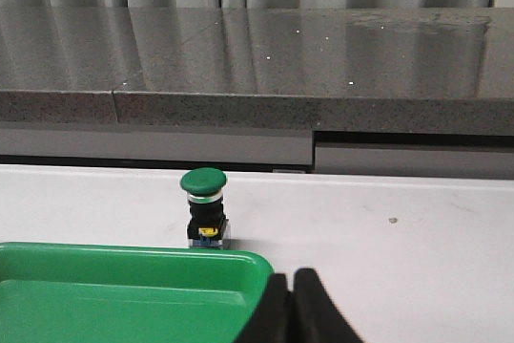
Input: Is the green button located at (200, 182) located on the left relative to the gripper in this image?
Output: Yes
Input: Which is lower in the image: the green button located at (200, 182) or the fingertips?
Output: The fingertips
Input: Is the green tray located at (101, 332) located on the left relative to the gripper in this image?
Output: Yes
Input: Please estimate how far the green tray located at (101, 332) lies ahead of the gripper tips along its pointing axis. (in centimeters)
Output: About 18.2 cm
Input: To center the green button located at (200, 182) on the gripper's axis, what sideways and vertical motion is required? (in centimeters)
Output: 7.6 cm left / 6.7 cm down
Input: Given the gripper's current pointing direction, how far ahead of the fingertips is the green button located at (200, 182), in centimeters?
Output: About 26.0 cm
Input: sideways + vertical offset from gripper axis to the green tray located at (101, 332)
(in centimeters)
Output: 13.9 cm left / 15.3 cm down
